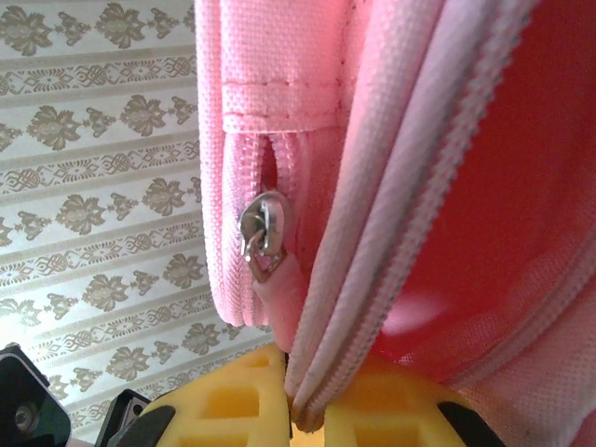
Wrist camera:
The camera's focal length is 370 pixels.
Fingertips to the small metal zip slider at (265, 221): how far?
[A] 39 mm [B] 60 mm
[A] 39 mm
